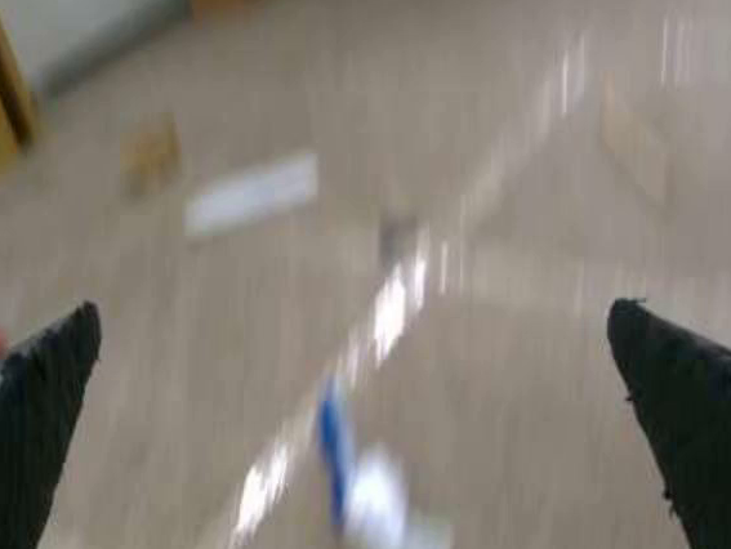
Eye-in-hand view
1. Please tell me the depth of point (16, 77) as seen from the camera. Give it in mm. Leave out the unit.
1857
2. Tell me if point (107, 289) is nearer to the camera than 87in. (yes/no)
Yes.
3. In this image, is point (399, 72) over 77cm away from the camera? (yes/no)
Yes.
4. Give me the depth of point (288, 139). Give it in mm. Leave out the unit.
1332
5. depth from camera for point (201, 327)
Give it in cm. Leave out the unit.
90.6
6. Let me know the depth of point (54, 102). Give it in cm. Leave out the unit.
219.5
